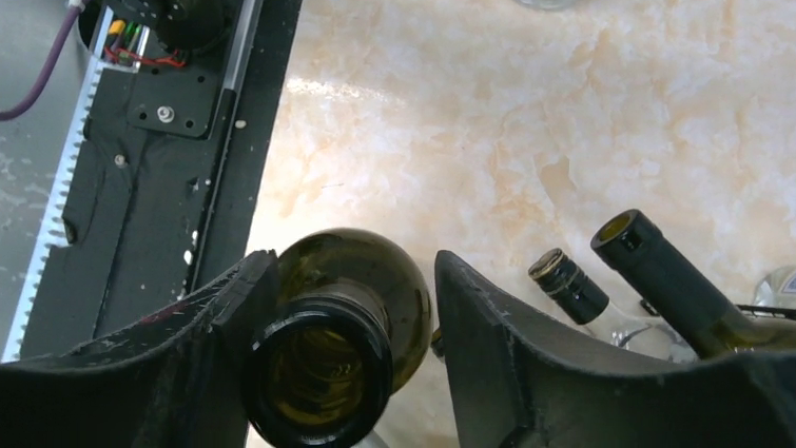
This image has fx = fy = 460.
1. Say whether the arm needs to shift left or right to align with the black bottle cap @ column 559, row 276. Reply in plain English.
That's right.
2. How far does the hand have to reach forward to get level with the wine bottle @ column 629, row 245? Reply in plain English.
The wine bottle @ column 629, row 245: 4.2 centimeters.
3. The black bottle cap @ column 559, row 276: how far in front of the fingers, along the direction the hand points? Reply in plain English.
Estimated 7.5 centimeters.
